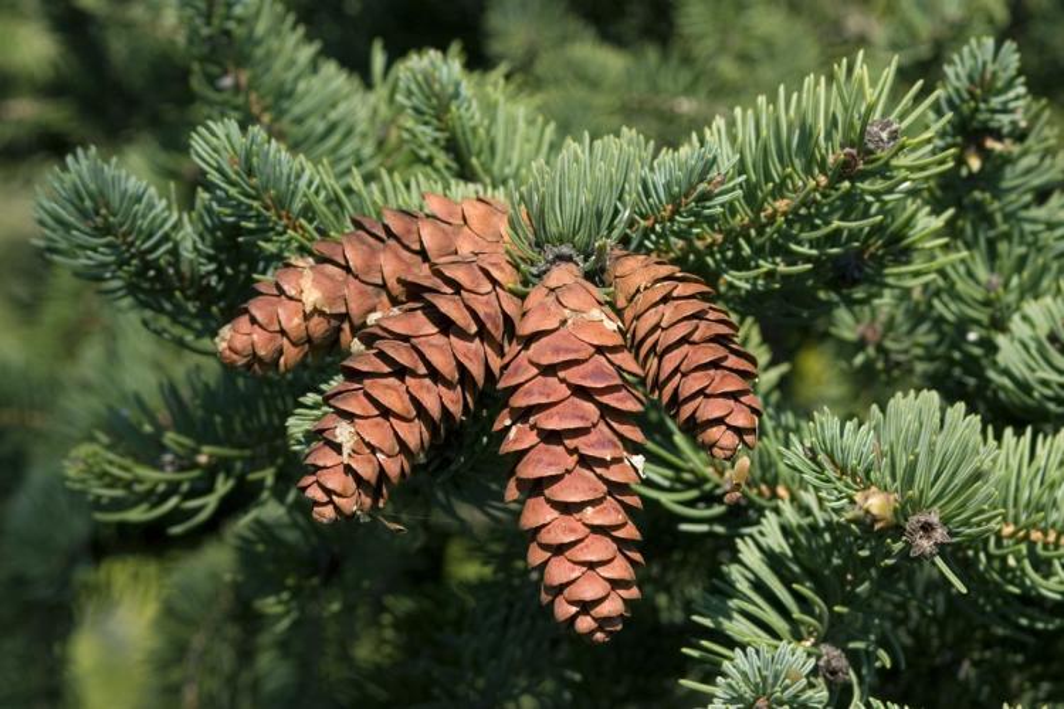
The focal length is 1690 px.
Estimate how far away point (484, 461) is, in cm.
26.5
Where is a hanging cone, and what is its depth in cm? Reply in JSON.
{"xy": [575, 451], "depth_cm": 23.1}
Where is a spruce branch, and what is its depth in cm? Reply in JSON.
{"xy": [823, 192], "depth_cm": 24.9}
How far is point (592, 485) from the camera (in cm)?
22.9
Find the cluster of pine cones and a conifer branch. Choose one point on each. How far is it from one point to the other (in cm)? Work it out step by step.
Cluster of pine cones: pixel (519, 348), depth ≈ 23.8 cm
Conifer branch: pixel (183, 451), depth ≈ 29.0 cm
Difference across the image ≈ 6.1 cm
Depth difference = 29.0 - 23.8 = 5.2 cm
Distance = √(difference across the image² + depth difference²) = √(6.1² + 5.2²) = 8.0 cm
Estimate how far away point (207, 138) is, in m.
0.260
